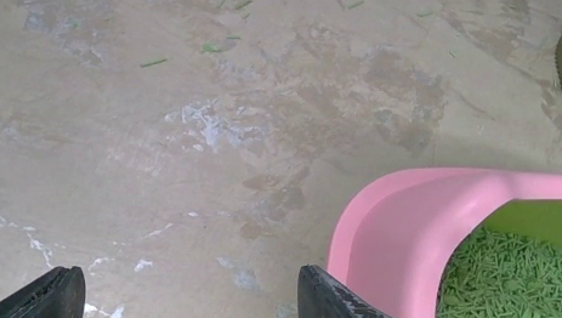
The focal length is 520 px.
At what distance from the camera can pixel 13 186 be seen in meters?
0.351

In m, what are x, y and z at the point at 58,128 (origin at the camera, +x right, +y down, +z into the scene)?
(-0.166, -0.023, 0.374)

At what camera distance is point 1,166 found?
0.354 meters

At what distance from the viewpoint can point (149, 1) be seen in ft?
1.407

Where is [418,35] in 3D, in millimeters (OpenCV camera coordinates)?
(117, -106, 477)

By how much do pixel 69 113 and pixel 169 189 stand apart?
0.315 ft

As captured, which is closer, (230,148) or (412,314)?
(412,314)

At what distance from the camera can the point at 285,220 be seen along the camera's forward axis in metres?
0.390

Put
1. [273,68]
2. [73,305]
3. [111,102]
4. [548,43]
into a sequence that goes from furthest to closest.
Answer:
[548,43]
[273,68]
[111,102]
[73,305]

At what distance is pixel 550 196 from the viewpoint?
0.274 meters

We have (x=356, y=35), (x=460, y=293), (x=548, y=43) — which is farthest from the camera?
(x=548, y=43)

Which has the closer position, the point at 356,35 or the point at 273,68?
the point at 273,68

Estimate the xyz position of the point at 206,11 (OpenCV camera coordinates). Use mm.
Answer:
(-63, -122, 438)

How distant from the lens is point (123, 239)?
357 millimetres

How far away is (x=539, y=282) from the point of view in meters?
0.385

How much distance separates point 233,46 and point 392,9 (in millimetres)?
150

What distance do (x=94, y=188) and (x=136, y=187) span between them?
0.031 m

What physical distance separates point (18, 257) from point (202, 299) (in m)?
0.130

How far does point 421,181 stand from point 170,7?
9.86 inches

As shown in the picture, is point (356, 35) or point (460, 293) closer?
point (460, 293)

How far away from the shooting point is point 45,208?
35.1cm

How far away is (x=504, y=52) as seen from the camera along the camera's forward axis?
0.492m

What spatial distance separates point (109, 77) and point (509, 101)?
1.100ft
